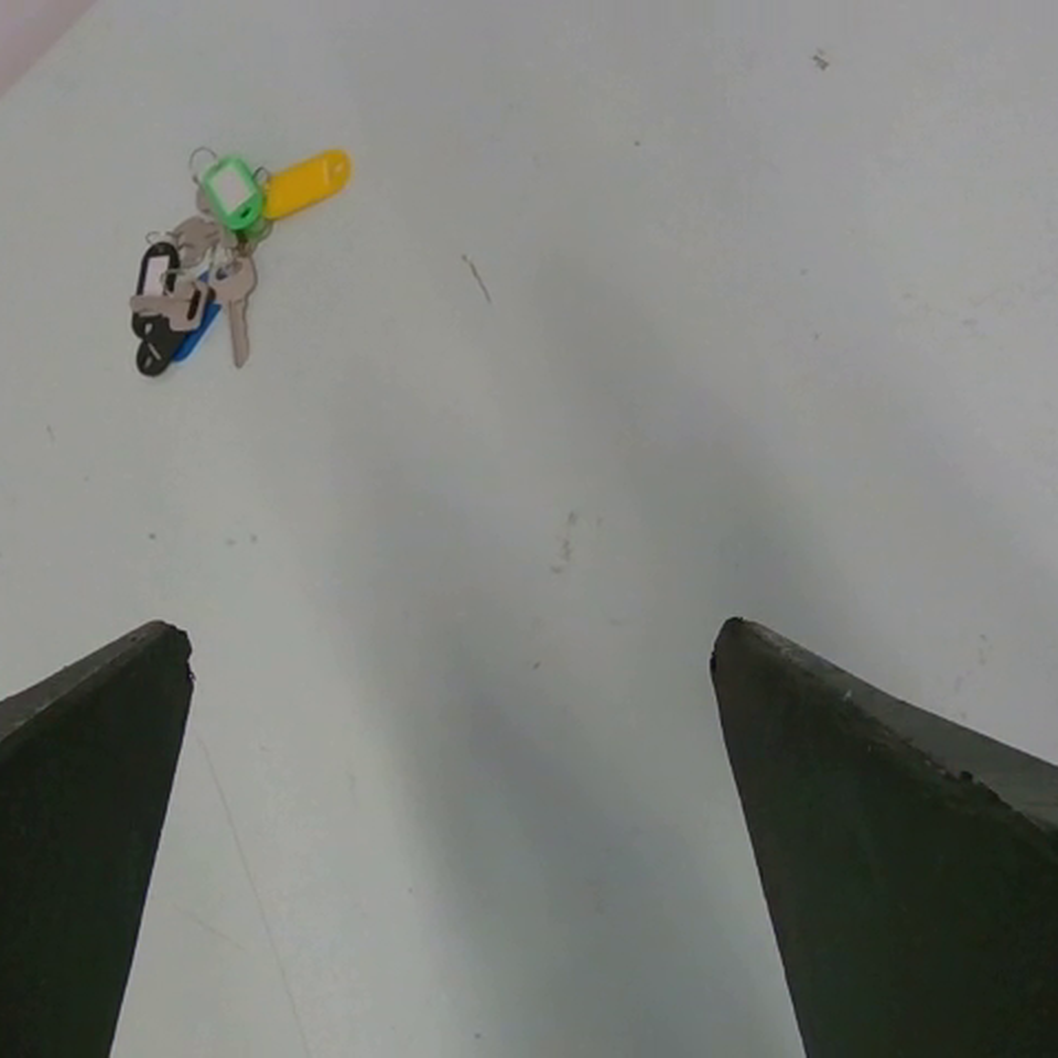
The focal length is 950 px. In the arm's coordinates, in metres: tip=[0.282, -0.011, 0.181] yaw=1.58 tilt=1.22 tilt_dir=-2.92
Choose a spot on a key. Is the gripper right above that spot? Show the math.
Key: at (236, 276)
Spot straight below the gripper: (727, 719)
Error right in the picture ≈ -0.199 m
Error up in the picture ≈ 0.203 m
Picture right, in the arm's axes = (cos(yaw), sin(yaw)) = (cos(1.58), sin(1.58)) = (-0.009, 1.000)
Picture up, in the arm's axes = (-sin(yaw), cos(yaw)) = (-1.000, -0.009)
Move = error right · picture right + error up · picture up = -0.199 · (-0.009, 1.000) + 0.203 · (-1.000, -0.009) = (-0.201, -0.201) m
Goal = tip + move = (0.282, -0.011) + (-0.201, -0.201) = (0.081, -0.212) m
Distance to move = √((-0.201)² + (-0.201)²) = 0.284 m
Lined up (within 0.02 m)? 0.284 ≥ 0.02, so no
